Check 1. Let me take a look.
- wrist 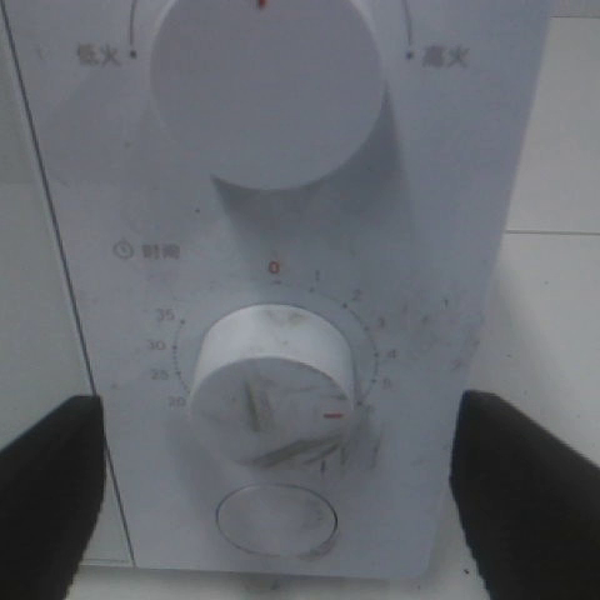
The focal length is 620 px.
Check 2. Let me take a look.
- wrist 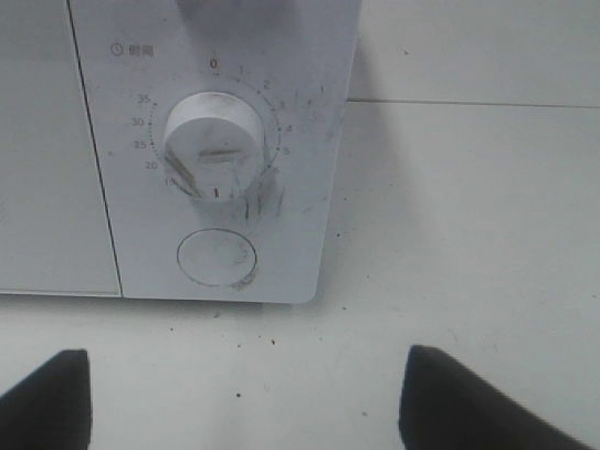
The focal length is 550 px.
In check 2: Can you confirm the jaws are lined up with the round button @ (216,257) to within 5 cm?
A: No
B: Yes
B
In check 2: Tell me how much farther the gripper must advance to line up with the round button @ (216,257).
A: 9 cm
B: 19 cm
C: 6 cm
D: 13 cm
D
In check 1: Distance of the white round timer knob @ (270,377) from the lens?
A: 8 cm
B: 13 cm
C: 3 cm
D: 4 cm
B
